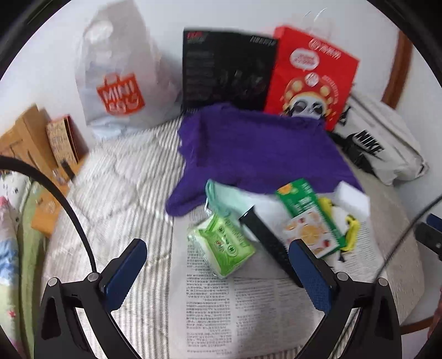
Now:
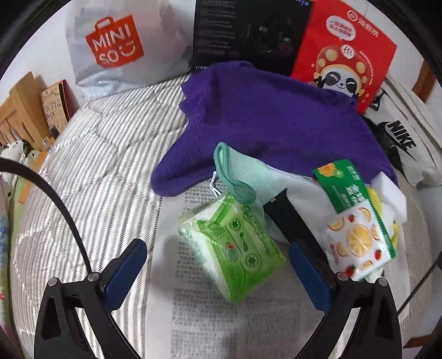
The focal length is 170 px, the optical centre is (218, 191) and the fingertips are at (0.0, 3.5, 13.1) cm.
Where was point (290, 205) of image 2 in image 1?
[255, 216]
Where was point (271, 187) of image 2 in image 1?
[244, 205]
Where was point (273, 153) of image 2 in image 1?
[249, 180]
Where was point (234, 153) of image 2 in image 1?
[218, 186]
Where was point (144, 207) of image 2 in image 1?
[162, 225]
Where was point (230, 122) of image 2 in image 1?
[216, 162]
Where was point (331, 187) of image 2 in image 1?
[287, 201]
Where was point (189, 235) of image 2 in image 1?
[194, 238]
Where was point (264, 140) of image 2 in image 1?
[242, 173]
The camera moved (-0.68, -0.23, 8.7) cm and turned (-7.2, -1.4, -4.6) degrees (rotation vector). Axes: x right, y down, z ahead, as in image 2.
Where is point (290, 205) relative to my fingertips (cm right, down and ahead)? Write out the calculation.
Same point in image 1: (255, 216)
Lens distortion: too large to triangulate
Estimated depth: about 13.9 cm
Right of the camera: about 6.3 cm
Down from the camera: about 1.2 cm
From the fingertips = (right, down, depth) - fingertips = (6.3, 1.2, 13.9) - (0.0, 3.5, 13.1) = (6.3, -2.3, 0.8) cm
Is that point where the fingertips would close? no
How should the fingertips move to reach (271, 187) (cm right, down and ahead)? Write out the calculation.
Same point in image 1: (244, 205)
Lens distortion: too large to triangulate
Estimated depth: about 14.9 cm
Right of the camera: about 4.8 cm
Down from the camera: about -0.4 cm
From the fingertips = (right, down, depth) - fingertips = (4.8, -0.4, 14.9) - (0.0, 3.5, 13.1) = (4.8, -3.9, 1.8) cm
Is that point where the fingertips would close? no
